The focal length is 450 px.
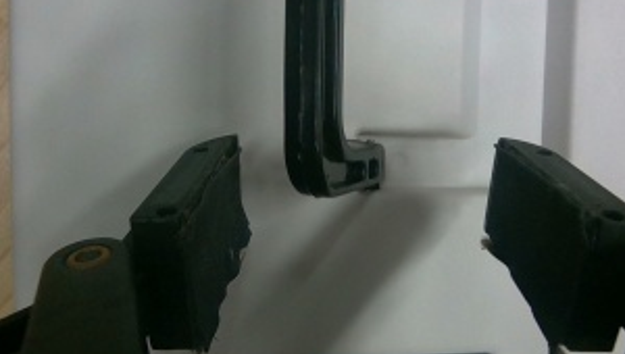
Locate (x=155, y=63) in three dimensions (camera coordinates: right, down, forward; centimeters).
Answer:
(-4.0, -2.9, 11.5)

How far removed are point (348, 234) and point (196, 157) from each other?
1.98 inches

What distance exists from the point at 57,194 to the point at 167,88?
3.9cm

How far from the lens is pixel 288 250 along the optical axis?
4.82 inches

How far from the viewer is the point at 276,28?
0.117 meters

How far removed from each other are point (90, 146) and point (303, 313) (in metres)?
0.070

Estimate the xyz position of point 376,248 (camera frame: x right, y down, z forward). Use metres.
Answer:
(0.017, 0.019, 0.124)

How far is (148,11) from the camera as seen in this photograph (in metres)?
0.114

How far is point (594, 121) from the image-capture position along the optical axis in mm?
124

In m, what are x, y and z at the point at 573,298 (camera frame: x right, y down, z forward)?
(0.042, 0.019, 0.072)

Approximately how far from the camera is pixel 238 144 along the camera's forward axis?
105 mm

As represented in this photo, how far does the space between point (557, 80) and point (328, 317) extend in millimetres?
92

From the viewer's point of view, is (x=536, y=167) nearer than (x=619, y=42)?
Yes

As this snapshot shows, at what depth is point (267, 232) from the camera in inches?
4.79

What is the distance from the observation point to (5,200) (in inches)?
5.25

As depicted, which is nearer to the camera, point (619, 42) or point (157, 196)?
point (157, 196)

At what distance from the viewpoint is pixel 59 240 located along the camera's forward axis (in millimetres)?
118

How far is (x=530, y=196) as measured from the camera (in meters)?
0.084

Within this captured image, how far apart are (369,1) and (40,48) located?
0.277ft

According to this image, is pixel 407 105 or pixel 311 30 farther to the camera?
pixel 407 105
